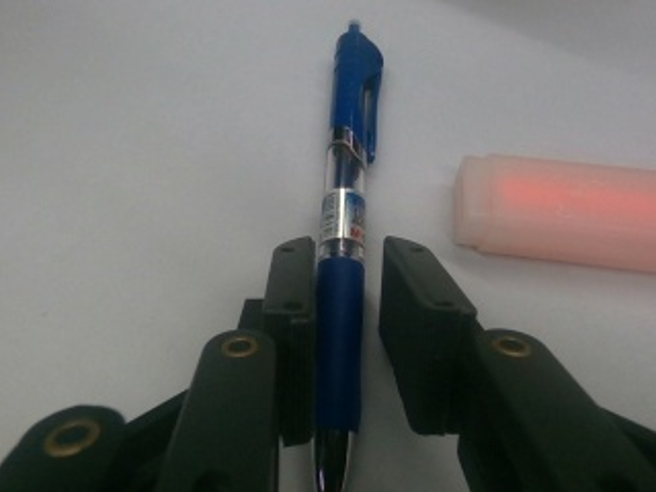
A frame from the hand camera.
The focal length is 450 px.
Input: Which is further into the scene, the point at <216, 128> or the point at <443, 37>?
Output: The point at <443, 37>.
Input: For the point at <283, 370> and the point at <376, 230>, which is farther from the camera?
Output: The point at <376, 230>.
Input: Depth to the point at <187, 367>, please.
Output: 102 mm.
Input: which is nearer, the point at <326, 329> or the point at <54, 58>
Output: The point at <326, 329>.
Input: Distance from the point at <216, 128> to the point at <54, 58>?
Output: 71 mm.
